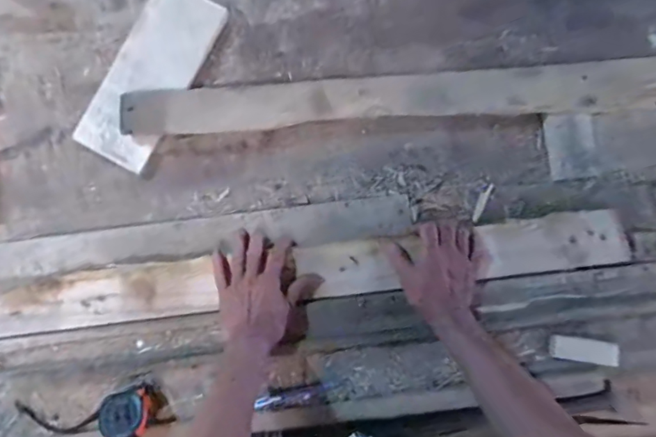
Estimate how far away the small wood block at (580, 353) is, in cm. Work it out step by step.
Opposite edges: (549, 344), (619, 356)
Real size ≈ 9.8 cm
Size in the image = √((619 - 549)² + (356 - 344)²) = 71 px
Focal length ≈ 480 px
Distance = focal length × real size / size in the image = 480 × 9.8 / 71 = 66.3 cm
